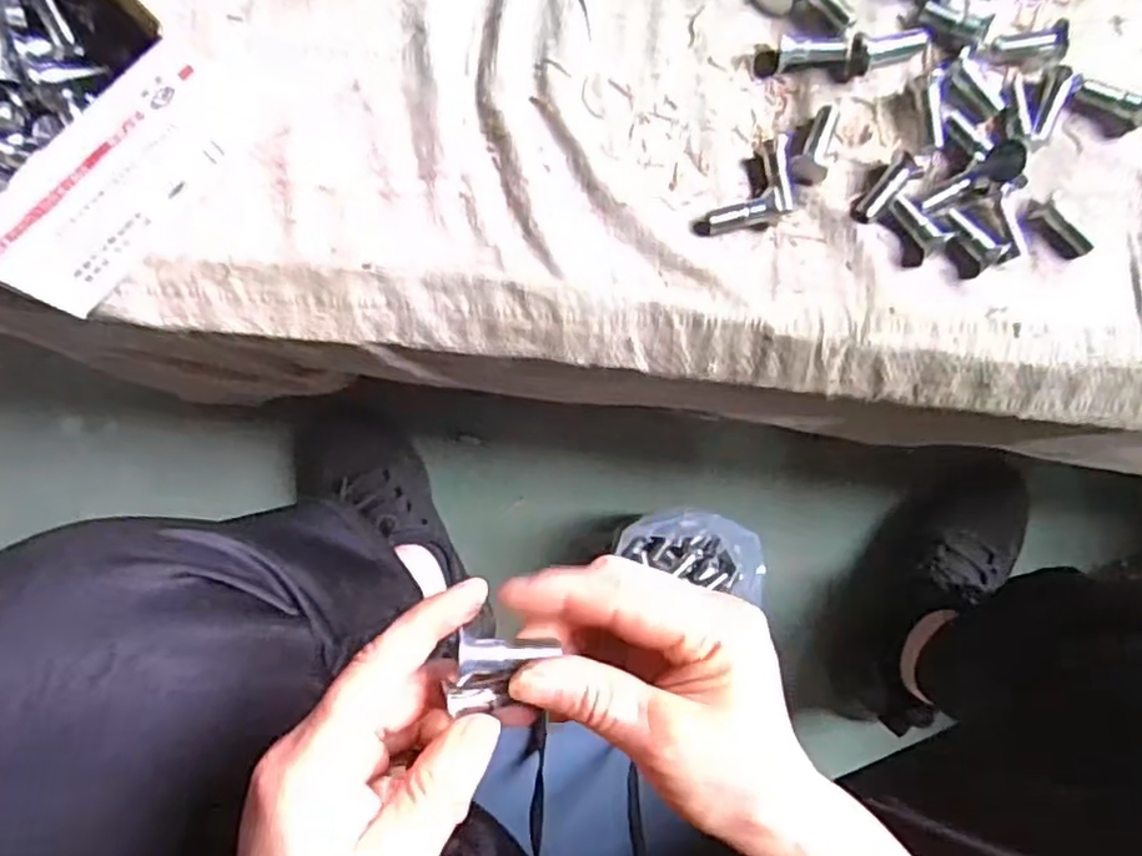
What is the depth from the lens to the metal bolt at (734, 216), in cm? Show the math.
Opposite edges: (696, 235), (781, 203)
True size across the view: about 4.6 cm
Size in the image = sqrt((781 - 696)^2 + (235 - 203)^2) = 91 px
Focal length: about 780 px
Depth = focal length * true size / size in the image = 780 * 4.6 / 91 = 39.4 cm
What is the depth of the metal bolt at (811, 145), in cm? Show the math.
Opposite edges: (823, 105), (809, 186)
True size across the view: about 4.2 cm
Size in the image = sqrt((823 - 809)^2 + (186 - 105)^2) = 82 px
Depth = focal length * true size / size in the image = 780 * 4.2 / 82 = 40.0 cm
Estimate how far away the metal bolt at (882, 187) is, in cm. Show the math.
Opposite edges: (853, 219), (916, 157)
True size across the view: about 4.5 cm
Size in the image = sqrt((916 - 853)^2 + (219 - 157)^2) = 88 px
Depth = focal length * true size / size in the image = 780 * 4.5 / 88 = 39.9 cm
